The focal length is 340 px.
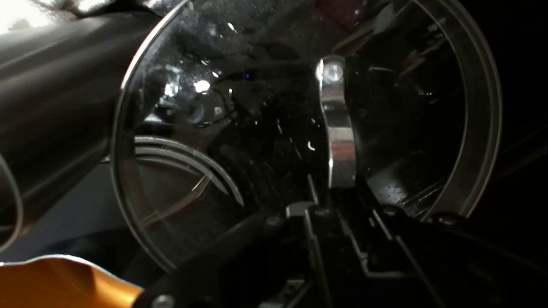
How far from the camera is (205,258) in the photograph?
100 mm

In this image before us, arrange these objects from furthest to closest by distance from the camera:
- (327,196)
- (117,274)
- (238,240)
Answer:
1. (117,274)
2. (327,196)
3. (238,240)

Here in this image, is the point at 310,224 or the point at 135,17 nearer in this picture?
the point at 310,224

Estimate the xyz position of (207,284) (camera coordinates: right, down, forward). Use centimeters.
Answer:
(-1.7, 3.5, 8.9)

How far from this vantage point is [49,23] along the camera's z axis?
0.216m

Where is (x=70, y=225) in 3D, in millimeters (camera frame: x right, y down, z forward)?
(-142, 50, 236)

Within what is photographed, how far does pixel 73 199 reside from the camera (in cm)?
26.1

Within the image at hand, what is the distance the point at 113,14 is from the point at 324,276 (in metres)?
0.237

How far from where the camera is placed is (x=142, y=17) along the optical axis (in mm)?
254

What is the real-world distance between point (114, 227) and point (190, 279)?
0.580ft

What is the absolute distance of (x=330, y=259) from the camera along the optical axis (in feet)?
0.306

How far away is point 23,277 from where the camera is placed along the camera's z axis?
29.4 cm

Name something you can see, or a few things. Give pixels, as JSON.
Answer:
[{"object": "glass lid", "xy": [279, 112]}]

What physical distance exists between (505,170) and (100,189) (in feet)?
1.189

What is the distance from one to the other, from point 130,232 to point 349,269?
0.199 metres

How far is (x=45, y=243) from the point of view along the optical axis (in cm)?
22.2

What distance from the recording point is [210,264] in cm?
9.7
